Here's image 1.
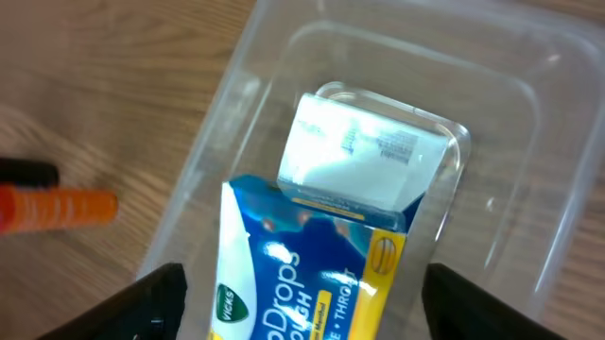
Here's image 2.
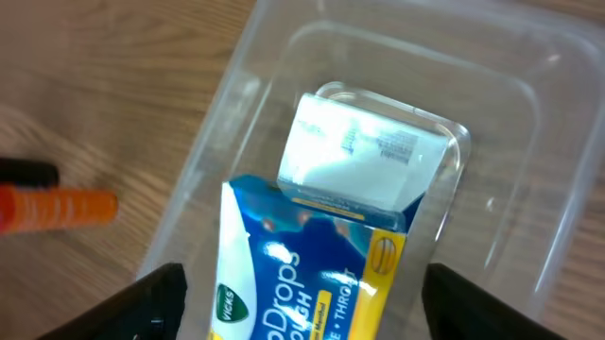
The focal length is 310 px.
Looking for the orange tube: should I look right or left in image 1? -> Left.
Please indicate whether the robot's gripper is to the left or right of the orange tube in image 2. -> Right.
